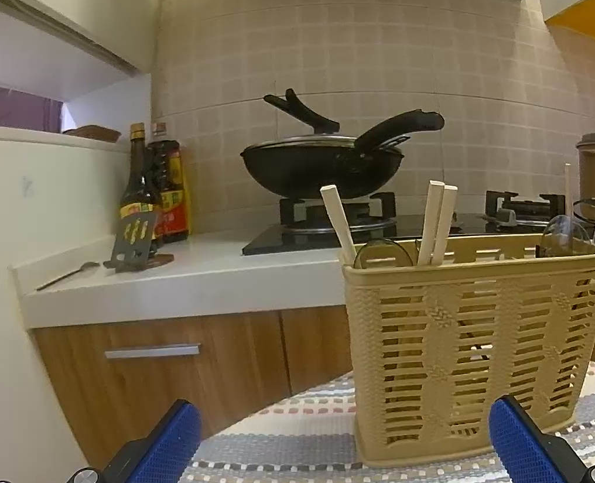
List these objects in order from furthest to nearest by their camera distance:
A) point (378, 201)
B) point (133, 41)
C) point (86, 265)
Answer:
point (133, 41)
point (378, 201)
point (86, 265)

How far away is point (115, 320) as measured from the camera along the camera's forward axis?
0.418 m

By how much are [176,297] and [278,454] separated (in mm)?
231

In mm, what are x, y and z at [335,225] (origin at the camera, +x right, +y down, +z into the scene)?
(20, -9, 191)

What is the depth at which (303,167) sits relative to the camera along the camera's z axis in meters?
0.596

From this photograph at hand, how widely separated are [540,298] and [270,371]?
0.336 metres

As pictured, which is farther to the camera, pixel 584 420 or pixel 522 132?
pixel 522 132

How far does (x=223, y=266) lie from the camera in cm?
42.0

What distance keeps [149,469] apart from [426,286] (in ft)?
0.527

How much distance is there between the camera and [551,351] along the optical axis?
0.189m

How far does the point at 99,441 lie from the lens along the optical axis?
0.465 metres

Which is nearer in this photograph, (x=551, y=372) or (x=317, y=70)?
(x=551, y=372)

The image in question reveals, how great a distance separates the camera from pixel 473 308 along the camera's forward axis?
185 mm

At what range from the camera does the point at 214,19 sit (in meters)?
0.922

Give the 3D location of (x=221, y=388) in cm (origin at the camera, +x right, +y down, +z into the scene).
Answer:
(-10.4, 18.7, 43.6)

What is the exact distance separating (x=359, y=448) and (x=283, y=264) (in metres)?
0.217

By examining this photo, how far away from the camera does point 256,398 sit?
43.7 cm

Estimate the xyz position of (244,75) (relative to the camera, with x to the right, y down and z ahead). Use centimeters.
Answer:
(-16.0, -47.4, 94.4)

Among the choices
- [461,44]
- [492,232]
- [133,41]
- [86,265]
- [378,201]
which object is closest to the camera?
[492,232]

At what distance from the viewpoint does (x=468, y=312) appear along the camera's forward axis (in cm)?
18.6

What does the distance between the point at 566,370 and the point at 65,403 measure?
2.155ft

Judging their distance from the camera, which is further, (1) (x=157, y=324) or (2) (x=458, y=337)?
(1) (x=157, y=324)

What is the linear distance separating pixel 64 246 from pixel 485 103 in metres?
1.106
